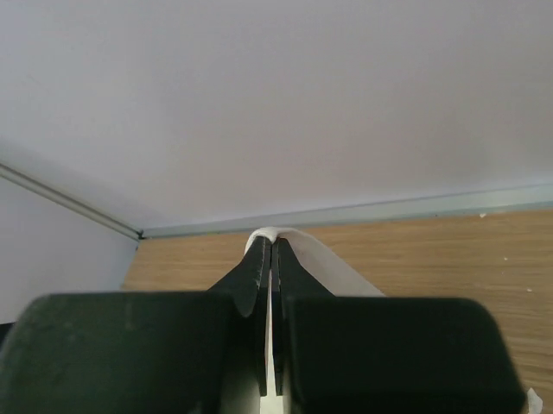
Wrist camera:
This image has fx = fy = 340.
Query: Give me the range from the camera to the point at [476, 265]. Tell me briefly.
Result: Looks like 14.2 inches.
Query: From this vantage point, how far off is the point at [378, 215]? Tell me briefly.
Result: It's about 18.9 inches away.
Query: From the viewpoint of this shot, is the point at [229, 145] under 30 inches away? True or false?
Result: True.
